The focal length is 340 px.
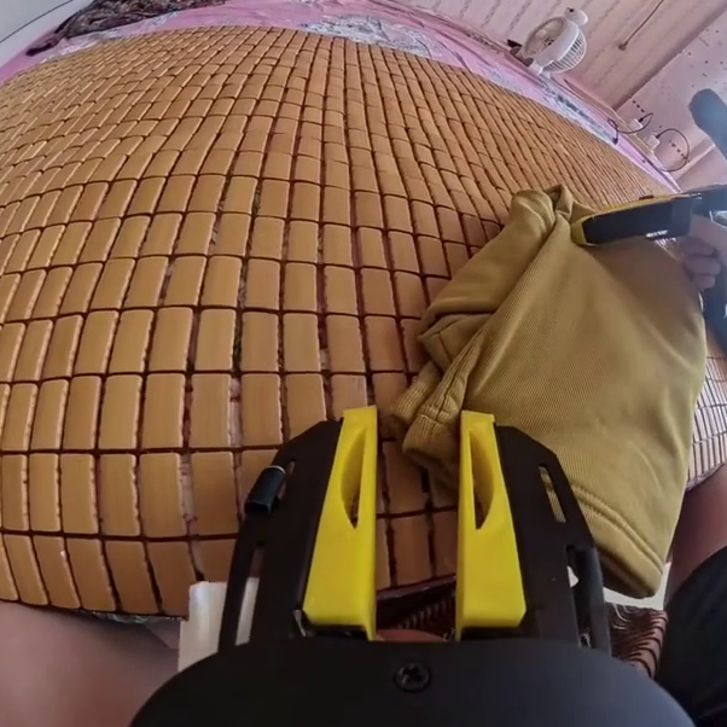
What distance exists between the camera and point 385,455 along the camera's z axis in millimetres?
158

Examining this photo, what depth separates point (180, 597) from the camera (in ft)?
0.370

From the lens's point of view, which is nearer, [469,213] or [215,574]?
[215,574]

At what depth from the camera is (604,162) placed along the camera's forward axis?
0.521 m

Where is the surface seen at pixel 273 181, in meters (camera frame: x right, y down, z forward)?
(-0.066, -0.126, 0.221)

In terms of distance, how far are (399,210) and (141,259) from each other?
0.174 m

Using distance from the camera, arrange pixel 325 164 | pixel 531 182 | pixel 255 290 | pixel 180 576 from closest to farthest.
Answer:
pixel 180 576, pixel 255 290, pixel 325 164, pixel 531 182

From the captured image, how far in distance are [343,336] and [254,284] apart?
0.189 feet

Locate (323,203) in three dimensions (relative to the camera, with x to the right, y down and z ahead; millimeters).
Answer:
(-31, -110, 225)

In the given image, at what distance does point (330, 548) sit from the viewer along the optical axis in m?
0.070

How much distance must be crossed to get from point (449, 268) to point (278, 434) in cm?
15.9

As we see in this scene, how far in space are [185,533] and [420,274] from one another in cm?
19.5

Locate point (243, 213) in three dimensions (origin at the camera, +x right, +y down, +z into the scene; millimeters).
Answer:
(-78, -95, 204)

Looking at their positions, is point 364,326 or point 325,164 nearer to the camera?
point 364,326

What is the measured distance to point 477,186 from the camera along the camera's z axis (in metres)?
0.302

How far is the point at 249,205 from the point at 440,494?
207mm

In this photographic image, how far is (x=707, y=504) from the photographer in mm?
230

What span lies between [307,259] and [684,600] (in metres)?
0.422

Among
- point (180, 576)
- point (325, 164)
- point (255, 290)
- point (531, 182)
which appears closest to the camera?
point (180, 576)

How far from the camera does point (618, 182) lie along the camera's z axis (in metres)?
0.494

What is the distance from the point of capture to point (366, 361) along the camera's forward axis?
181 mm

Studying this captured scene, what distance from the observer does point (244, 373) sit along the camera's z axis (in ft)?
0.530
